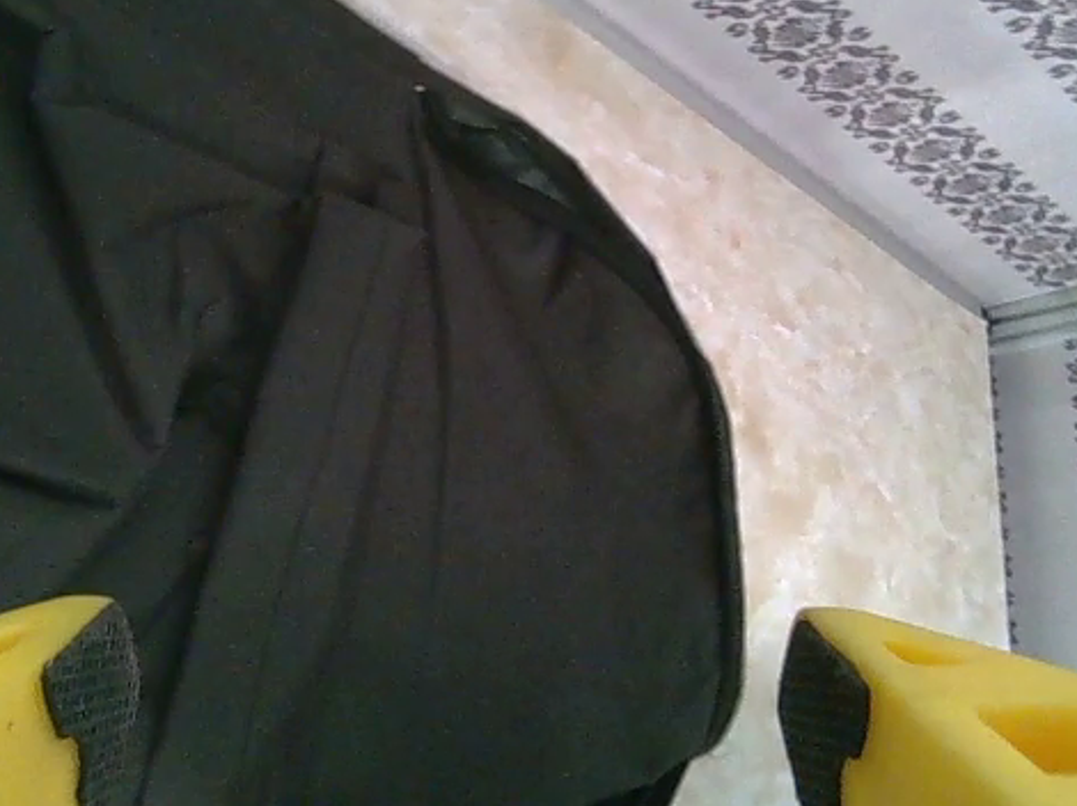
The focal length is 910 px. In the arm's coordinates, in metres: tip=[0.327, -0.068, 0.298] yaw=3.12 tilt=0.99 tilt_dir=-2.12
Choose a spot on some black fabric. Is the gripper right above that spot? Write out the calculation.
Black fabric: at (156, 298)
Going straight down, the gripper lands at: (36, 640)
Error right in the picture ≈ 0.020 m
Error up in the picture ≈ 0.095 m
Picture right, in the arm's axes = (cos(yaw), sin(yaw)) = (cos(3.12), sin(3.12)) = (-1.000, 0.022)
Picture up, in the arm's axes = (-sin(yaw), cos(yaw)) = (-0.022, -1.000)
Move = error right * picture right + error up * picture up = 0.020 * (-1.000, 0.022) + 0.095 * (-0.022, -1.000) = (-0.022, -0.095) m
Target = tip + move = (0.327, -0.068) + (-0.022, -0.095) = (0.305, -0.163) m
Length of the move = sqrt((-0.022)^2 + (-0.095)^2) = 0.098 m
Lined up (within 0.02 m)? 0.098 >= 0.02, so no
